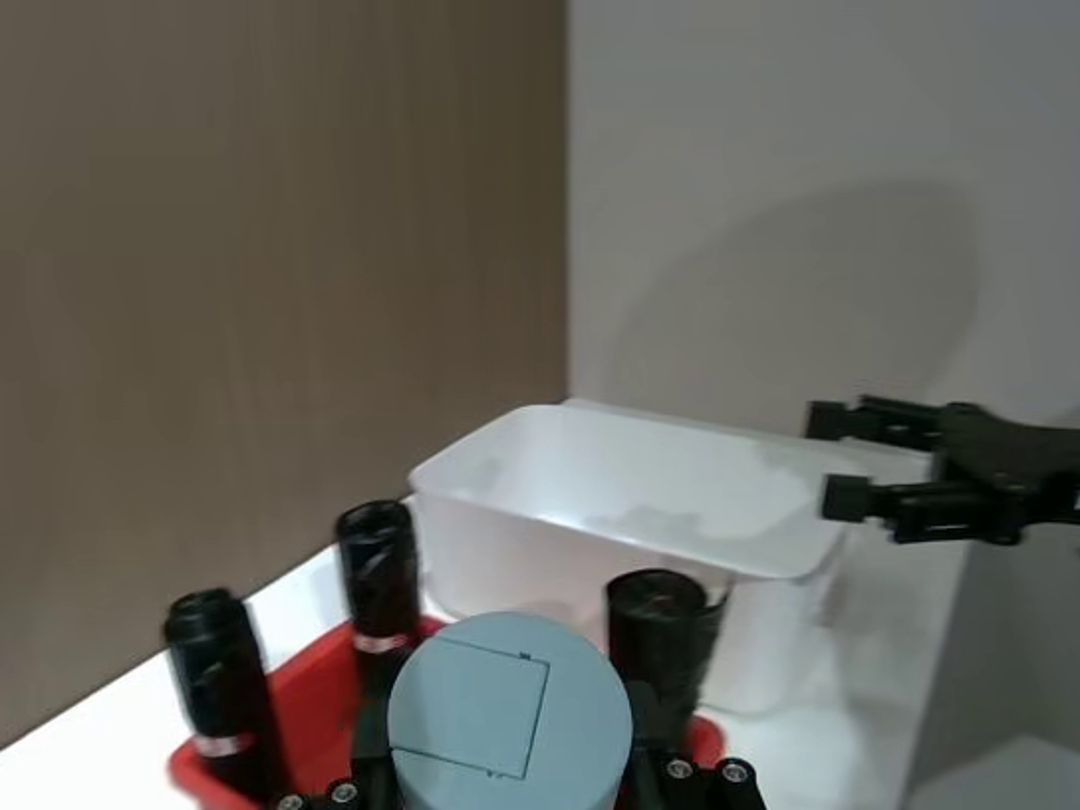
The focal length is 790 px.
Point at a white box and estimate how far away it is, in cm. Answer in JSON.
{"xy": [556, 501], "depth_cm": 73.8}
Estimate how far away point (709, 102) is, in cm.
82.2
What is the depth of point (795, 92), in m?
0.772
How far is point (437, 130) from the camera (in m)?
0.745
